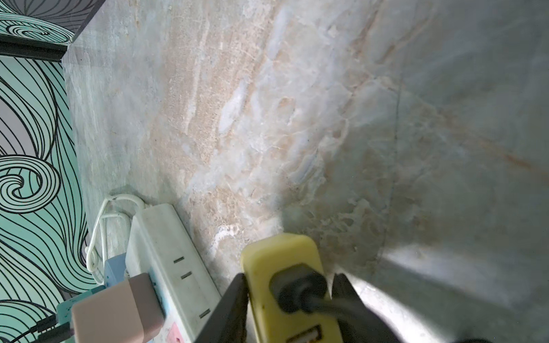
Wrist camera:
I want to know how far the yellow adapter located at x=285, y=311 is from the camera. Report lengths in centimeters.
7.6
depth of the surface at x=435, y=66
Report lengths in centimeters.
7.0
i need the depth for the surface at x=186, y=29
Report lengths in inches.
6.3
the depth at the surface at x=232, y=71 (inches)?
5.3
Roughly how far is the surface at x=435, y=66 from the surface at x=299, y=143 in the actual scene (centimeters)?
6.0
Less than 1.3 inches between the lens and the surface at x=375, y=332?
No
